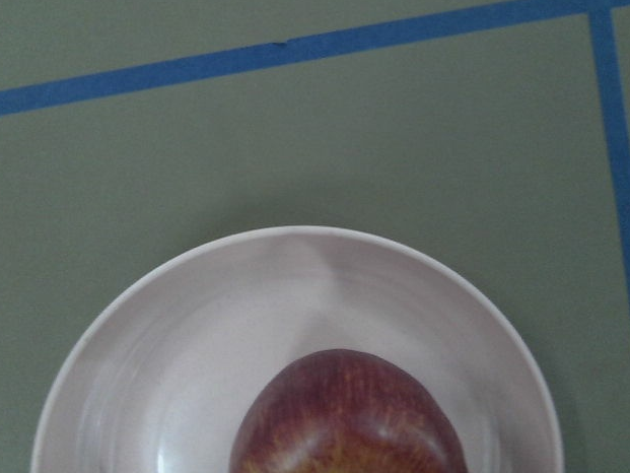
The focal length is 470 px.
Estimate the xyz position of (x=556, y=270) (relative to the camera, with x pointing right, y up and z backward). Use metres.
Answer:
(0.102, -0.014, -0.199)

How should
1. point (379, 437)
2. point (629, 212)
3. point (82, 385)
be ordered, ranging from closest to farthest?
point (379, 437), point (82, 385), point (629, 212)

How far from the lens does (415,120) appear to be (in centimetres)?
19.5

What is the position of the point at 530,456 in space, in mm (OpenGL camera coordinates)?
(85, -87, -185)

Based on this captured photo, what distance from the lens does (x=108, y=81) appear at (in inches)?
7.56

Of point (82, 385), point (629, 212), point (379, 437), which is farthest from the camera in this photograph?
point (629, 212)

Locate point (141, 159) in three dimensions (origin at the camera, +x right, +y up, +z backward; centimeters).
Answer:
(-7.1, 3.2, -19.4)

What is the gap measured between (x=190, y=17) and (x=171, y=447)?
17.7 cm

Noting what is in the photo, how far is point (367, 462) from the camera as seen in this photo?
13.7 centimetres

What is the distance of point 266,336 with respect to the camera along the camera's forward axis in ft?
0.634

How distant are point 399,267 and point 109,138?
0.129 m

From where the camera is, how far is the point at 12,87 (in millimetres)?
191

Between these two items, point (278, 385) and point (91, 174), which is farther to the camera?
point (91, 174)

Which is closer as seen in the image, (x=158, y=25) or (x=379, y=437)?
(x=379, y=437)

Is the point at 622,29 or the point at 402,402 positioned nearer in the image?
the point at 402,402

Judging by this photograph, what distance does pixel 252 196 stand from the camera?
0.195 metres

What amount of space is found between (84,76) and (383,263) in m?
0.143

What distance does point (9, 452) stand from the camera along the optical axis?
7.80 inches

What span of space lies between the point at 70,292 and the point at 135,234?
0.037 metres

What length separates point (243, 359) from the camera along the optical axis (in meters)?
0.194

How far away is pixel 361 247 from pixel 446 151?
0.188 ft

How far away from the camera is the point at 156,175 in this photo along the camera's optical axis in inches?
7.65

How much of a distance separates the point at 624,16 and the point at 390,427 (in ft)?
0.624
